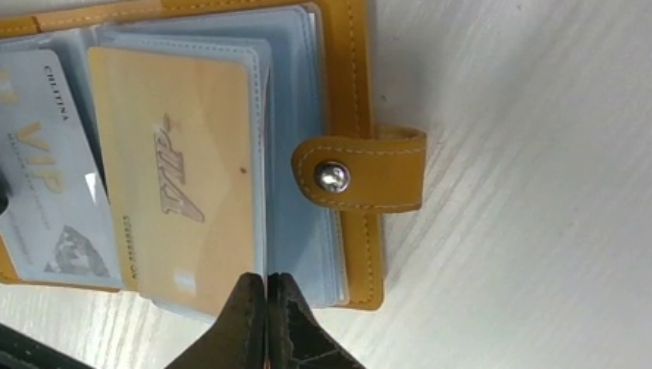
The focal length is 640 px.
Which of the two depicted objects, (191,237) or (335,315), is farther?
(335,315)

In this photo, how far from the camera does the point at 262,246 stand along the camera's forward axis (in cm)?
18.5

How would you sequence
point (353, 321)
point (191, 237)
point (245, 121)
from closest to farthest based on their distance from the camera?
point (245, 121)
point (191, 237)
point (353, 321)

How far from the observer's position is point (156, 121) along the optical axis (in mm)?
178

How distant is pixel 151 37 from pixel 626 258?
0.151 meters

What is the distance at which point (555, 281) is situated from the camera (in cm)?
20.1

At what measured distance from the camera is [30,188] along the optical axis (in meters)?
0.213

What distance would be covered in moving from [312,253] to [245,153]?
4.5 cm

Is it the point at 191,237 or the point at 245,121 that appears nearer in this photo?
the point at 245,121

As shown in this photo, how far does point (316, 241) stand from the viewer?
200 mm

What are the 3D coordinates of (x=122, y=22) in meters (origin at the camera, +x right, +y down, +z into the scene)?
(-0.061, -0.048, 0.187)

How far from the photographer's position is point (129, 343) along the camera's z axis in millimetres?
251

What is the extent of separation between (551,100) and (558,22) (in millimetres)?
21

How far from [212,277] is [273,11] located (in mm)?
82

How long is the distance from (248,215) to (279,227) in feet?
0.045

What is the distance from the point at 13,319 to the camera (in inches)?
10.22

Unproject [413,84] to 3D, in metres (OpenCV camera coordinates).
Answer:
(0.024, -0.028, 0.183)

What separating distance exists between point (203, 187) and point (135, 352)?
4.20 inches

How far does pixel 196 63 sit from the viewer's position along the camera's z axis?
0.548 ft

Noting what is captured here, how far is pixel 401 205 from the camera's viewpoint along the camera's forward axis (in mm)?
177

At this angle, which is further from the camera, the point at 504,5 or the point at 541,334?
the point at 541,334

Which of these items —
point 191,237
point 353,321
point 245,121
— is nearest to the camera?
point 245,121

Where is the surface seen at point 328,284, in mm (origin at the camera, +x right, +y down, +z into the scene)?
(0, 33, 210)
